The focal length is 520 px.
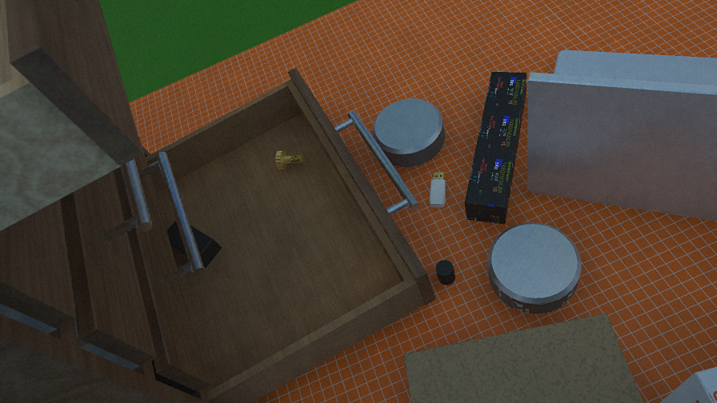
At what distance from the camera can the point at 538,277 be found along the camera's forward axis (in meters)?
0.482

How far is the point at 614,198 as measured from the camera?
522 mm

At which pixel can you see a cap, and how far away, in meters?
(445, 272), 0.519 meters

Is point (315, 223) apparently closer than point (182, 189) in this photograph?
Yes

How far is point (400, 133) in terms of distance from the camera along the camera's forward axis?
24.08 inches

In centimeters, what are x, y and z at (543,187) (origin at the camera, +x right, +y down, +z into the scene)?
(19.5, -1.5, 54.7)

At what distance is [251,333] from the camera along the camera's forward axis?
54.3 centimetres

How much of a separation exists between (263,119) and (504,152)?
307 mm

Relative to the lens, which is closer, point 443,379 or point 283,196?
point 443,379

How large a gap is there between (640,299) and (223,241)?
444 mm

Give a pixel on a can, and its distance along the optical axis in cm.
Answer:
(534, 268), 48.8 cm

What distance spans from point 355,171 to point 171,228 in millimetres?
238

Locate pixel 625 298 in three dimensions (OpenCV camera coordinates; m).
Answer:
(0.250, 0.091, 0.488)

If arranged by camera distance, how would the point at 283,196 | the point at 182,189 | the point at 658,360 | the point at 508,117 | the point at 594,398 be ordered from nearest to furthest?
the point at 594,398
the point at 658,360
the point at 508,117
the point at 283,196
the point at 182,189

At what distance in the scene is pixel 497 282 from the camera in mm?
491

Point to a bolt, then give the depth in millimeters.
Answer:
(286, 159), 636 millimeters

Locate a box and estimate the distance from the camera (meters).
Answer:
(496, 149), 0.565 meters

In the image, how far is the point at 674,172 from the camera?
0.449 metres

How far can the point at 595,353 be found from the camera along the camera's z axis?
41.9 centimetres

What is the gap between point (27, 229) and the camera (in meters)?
0.302

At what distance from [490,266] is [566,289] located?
0.069 metres
